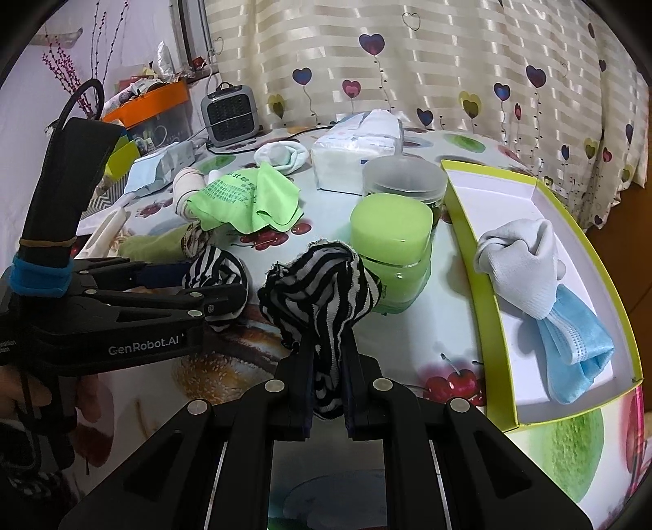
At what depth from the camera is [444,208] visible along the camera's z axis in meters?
0.24

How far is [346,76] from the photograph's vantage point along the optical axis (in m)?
0.46

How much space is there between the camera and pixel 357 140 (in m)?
0.22

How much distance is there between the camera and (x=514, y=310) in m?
0.14

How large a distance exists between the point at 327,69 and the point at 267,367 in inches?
24.35

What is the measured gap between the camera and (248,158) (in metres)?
0.39

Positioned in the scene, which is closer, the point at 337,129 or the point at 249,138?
the point at 337,129

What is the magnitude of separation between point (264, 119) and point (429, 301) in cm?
62.9

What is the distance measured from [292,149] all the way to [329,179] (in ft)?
0.27

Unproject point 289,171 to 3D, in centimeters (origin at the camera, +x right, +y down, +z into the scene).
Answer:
(-4.6, -13.5, 30.9)

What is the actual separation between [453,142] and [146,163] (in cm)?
56.2

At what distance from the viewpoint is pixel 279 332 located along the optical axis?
0.16m

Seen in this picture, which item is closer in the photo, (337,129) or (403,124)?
(337,129)

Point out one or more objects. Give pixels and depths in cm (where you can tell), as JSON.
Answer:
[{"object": "grey sock", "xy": [518, 261], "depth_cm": 9.3}, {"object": "blue mask", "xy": [578, 347]}, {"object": "black-and-white striped sock", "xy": [321, 285], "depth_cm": 10.8}, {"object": "green-rimmed box", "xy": [481, 261], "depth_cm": 12.3}, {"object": "green jar", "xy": [390, 241], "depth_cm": 12.5}]

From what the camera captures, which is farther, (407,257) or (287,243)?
(287,243)

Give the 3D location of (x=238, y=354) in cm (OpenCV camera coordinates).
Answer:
(-5.6, 5.3, 15.2)

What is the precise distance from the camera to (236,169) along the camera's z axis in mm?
365

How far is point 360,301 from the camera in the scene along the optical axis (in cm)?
11.0
